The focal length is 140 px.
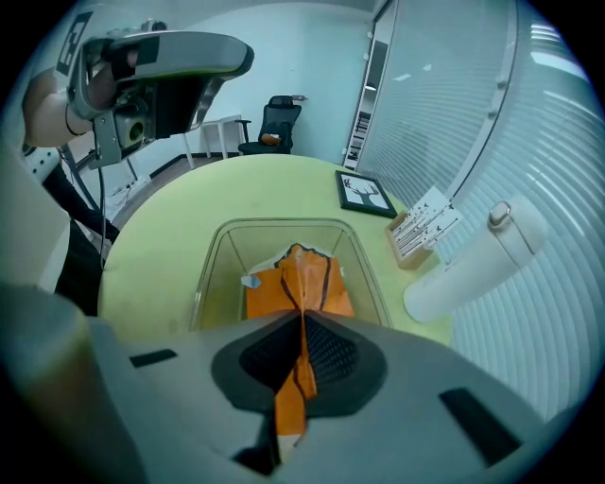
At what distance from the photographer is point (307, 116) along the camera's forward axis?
160.7 centimetres

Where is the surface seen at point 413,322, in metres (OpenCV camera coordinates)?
(0.178, 0.137, 0.177)

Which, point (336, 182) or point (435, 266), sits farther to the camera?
point (336, 182)

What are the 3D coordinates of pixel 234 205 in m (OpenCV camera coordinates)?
(-0.158, -0.076, 0.301)

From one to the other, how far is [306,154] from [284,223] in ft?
7.68

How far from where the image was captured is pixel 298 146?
1969 millimetres

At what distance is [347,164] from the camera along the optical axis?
226.3 cm

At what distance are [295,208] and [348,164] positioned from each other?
2434mm

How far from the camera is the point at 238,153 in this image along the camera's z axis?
2.18 metres

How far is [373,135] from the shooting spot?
90.7 cm

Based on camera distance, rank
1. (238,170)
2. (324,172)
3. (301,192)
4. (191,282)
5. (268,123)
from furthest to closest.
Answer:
(268,123), (324,172), (238,170), (301,192), (191,282)

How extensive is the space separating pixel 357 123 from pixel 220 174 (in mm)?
2295

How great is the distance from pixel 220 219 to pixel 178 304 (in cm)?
17.8

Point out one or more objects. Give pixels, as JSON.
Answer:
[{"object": "orange tissue pack", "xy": [300, 275]}]

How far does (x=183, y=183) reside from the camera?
34.0 centimetres

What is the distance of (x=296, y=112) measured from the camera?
4.581ft

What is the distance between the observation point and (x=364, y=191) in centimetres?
39.4

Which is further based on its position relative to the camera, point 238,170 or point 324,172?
point 324,172
